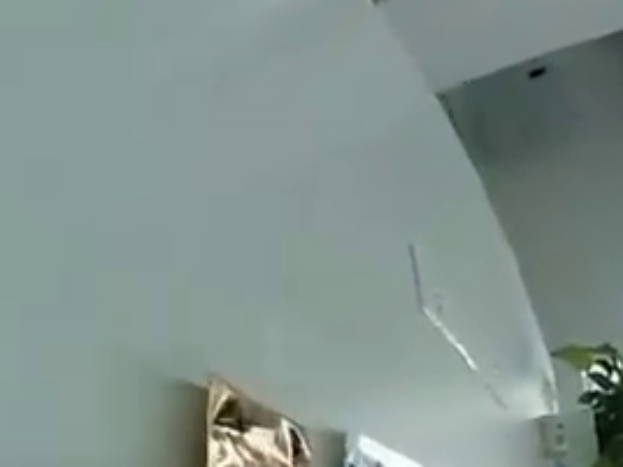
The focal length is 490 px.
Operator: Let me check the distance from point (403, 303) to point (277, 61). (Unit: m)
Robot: The distance is about 0.161 meters.
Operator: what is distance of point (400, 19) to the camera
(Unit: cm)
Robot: I'd estimate 233.9 centimeters.
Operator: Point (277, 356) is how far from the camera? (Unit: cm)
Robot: The depth is 16.5 centimeters.
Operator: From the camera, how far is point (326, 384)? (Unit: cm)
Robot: That's 18.6 centimeters.
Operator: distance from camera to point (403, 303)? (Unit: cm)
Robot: Close to 30.0 centimeters.
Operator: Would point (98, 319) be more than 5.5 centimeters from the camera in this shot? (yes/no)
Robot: Yes
